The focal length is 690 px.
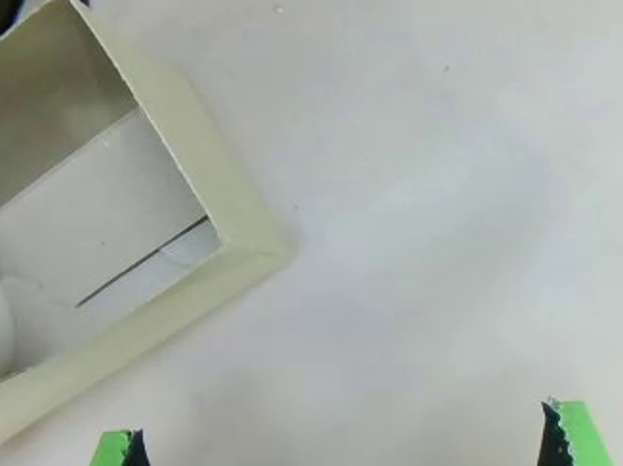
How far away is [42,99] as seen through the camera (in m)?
0.215

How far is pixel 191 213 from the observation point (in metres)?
0.255

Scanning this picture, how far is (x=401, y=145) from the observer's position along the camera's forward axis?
24.4 centimetres

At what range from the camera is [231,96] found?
10.13 inches

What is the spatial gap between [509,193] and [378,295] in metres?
0.059

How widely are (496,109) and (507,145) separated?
0.55 inches

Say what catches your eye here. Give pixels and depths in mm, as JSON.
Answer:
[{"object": "brown cardboard carrier", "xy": [69, 244], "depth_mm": 263}]

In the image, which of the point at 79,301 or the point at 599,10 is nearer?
the point at 599,10

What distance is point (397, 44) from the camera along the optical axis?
0.814 feet

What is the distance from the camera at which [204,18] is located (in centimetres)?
26.3

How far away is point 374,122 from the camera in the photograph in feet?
0.809

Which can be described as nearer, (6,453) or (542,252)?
(542,252)

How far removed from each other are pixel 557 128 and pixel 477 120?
2.9 cm

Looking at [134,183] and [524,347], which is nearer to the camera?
[524,347]

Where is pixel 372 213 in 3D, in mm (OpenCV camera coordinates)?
(21, -7, 243)

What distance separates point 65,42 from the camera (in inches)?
7.53

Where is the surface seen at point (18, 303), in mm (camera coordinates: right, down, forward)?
(-120, 28, 265)
